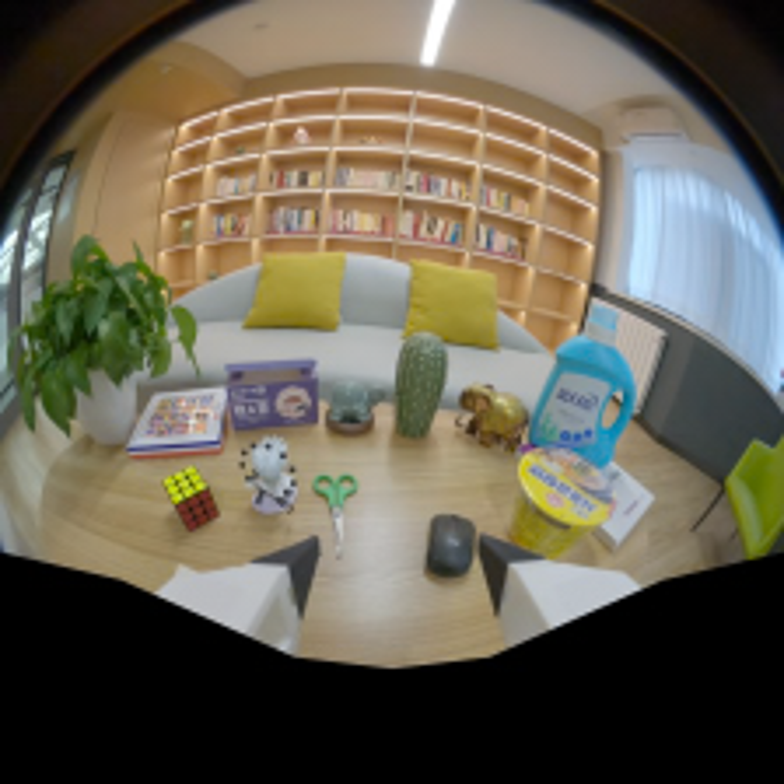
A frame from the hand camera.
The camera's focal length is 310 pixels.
Relative to the dark computer mouse, is the blue detergent bottle on the left or the right in the image?
Answer:
right
left or right: which way must the purple box @ 271,393 shift to be centred horizontally in the frame?
Answer:
right
The blue detergent bottle is fixed in place; which horizontal direction should the green ribbed vase be shifted to reach it?
Answer:
right
To bring the purple box @ 271,393 to the golden animal ornament, should the robot move it toward the left or the right side of the image?
Answer:
right
Going from the yellow-lidded cup @ 561,495 to the dark computer mouse @ 449,544, what are the camera-frame left/right, up/down and forward/back distances? Answer in inches. A rough figure will do. Count left and up and forward as positive.
Answer:
(+5, -2, +1)
